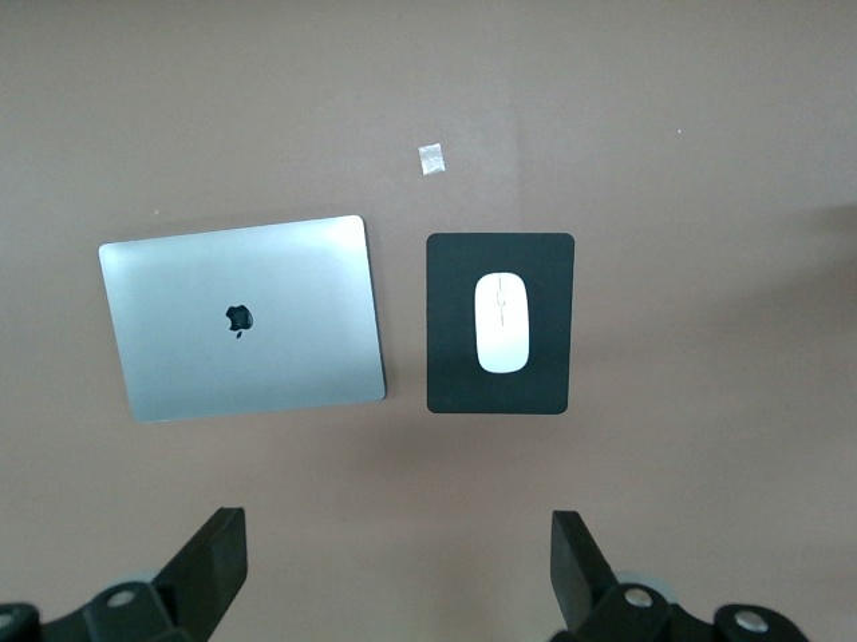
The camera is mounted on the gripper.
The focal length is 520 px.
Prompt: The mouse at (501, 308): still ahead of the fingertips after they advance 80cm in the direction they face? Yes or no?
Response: No.

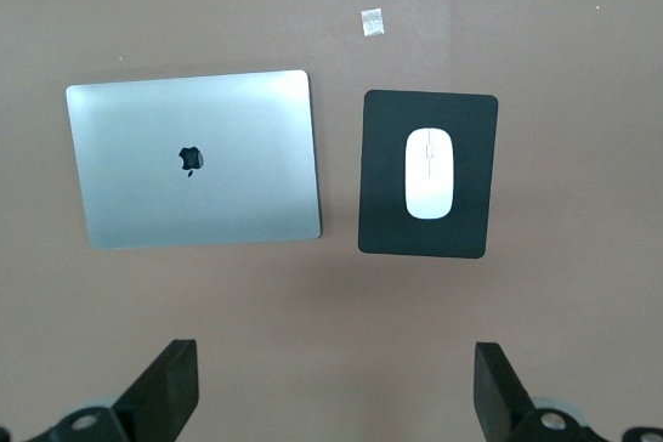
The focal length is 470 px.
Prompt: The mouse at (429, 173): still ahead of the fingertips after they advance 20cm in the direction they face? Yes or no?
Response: Yes.

